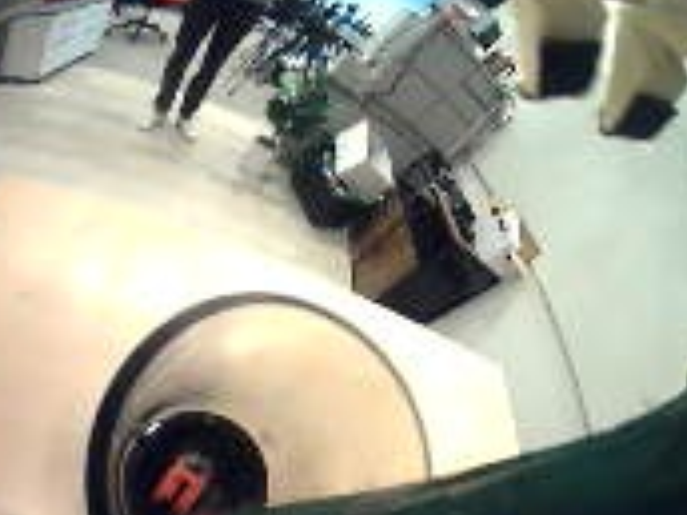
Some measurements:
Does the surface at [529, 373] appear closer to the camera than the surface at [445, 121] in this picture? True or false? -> True.
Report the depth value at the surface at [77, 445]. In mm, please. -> 169mm.
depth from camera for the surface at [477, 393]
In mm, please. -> 642mm.
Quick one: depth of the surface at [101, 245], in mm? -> 312mm.
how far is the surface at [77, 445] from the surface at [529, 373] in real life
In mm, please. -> 1480mm.
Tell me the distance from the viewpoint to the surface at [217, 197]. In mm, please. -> 1595mm.
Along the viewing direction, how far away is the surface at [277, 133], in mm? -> 1887mm.
